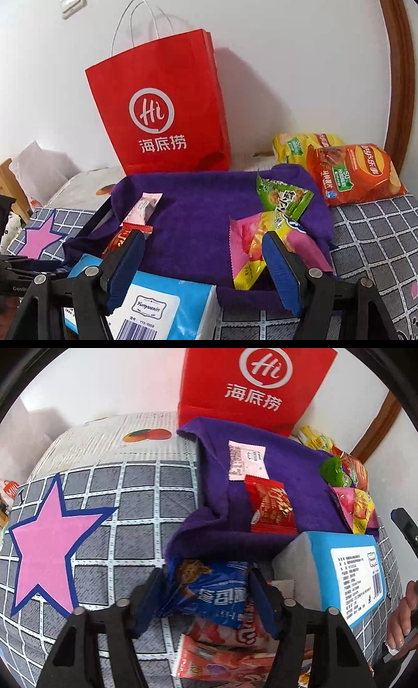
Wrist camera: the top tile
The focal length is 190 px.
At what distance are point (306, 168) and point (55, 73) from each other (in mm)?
678

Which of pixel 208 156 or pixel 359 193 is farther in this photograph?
pixel 208 156

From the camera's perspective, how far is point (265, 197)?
239 millimetres

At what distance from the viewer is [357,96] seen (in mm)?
341

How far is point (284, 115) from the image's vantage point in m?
0.40

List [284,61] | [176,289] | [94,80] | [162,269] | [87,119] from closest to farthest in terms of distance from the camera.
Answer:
[176,289] → [162,269] → [94,80] → [284,61] → [87,119]

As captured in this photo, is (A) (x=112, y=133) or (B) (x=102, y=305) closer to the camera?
(B) (x=102, y=305)

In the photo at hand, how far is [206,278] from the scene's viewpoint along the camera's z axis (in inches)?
7.50

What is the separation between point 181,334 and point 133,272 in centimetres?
6.3

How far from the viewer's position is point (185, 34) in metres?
0.23

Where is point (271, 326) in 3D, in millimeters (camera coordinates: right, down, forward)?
(60, 144, 130)

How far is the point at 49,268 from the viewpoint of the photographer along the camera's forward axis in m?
0.19

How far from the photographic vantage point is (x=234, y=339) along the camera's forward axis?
12.5 centimetres

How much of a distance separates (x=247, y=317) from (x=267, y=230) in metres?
0.09

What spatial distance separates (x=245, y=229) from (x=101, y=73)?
340 millimetres

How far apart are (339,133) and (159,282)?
48.7cm

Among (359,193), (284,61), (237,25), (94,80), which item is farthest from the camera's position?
(284,61)

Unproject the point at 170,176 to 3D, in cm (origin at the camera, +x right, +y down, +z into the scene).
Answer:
(-7.0, 1.2, 34.7)

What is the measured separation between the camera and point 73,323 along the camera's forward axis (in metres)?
0.10

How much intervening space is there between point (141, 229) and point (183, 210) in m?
0.07

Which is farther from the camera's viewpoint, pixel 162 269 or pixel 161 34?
pixel 161 34

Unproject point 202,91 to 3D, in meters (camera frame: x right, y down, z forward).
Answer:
(-0.009, -0.121, 0.283)

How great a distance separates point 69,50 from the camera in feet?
1.13
